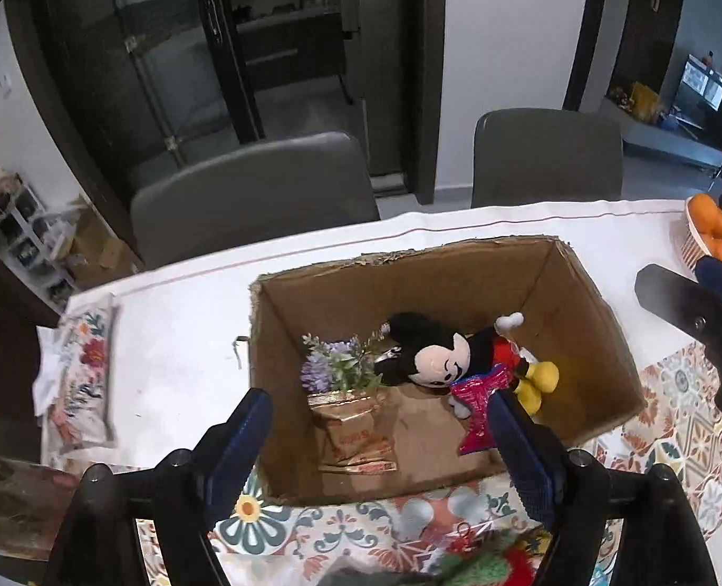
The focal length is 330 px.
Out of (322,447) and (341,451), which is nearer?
(341,451)

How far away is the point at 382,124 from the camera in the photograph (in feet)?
4.571

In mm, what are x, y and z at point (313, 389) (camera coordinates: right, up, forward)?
(-40, -80, 259)

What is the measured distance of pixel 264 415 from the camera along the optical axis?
0.108m

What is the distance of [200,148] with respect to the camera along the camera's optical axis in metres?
1.190

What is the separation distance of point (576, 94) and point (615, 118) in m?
0.565

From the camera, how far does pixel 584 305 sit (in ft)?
0.650

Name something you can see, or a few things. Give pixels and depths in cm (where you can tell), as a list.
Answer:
- Mickey Mouse plush [446, 355]: 25.7 cm
- red snack packet [475, 408]: 25.7 cm
- gold biscuit packet [354, 431]: 24.4 cm
- open cardboard box [584, 313]: 19.9 cm
- floral packet [85, 365]

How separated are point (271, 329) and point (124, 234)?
160.5cm

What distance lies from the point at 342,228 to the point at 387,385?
23.2 centimetres

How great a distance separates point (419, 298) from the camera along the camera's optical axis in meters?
0.249

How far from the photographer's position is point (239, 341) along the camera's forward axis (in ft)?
1.185

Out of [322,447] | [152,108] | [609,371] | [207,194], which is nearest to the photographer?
[609,371]

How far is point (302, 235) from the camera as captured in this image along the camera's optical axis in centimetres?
44.6

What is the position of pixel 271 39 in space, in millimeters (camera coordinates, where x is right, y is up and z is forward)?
(-736, 2014, 1923)

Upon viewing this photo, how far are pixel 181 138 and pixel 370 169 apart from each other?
0.961 m

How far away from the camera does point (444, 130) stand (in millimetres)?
1186
